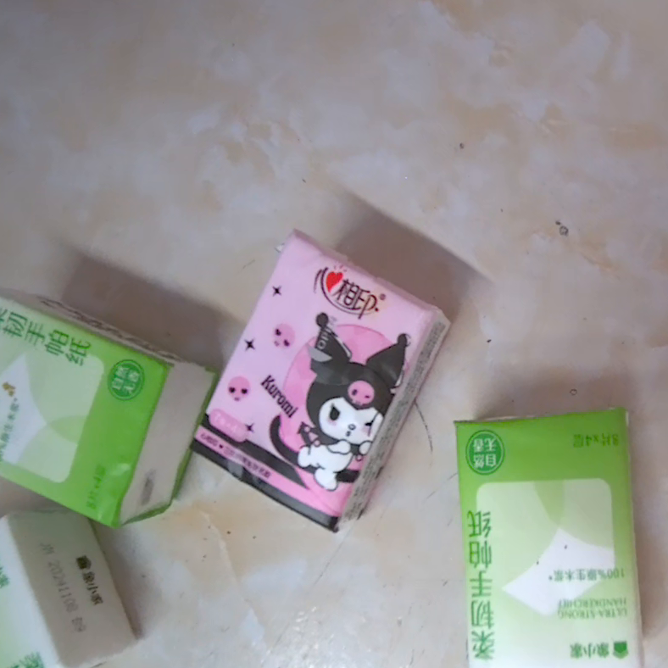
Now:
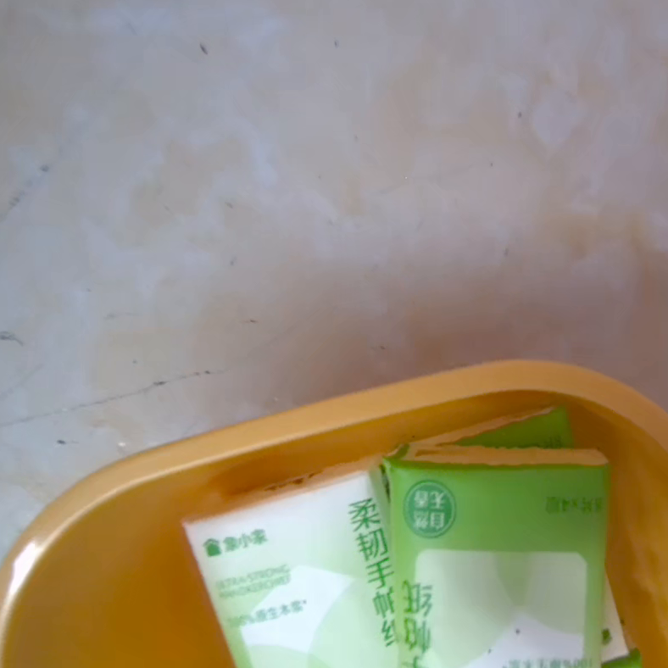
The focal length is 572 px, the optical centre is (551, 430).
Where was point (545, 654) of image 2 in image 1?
moved
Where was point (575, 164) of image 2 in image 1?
out of view
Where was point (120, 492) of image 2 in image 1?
out of view
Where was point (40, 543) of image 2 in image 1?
out of view
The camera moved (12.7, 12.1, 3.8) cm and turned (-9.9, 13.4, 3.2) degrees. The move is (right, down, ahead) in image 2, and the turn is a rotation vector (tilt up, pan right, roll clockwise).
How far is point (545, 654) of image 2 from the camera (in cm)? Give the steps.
Match in image 1: it moved, so can't triangulate
Depth by eye ~ 13.4 cm
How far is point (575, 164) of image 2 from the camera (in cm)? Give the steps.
Match in image 1: out of view, so can't triangulate
Depth by eye ~ 17.9 cm
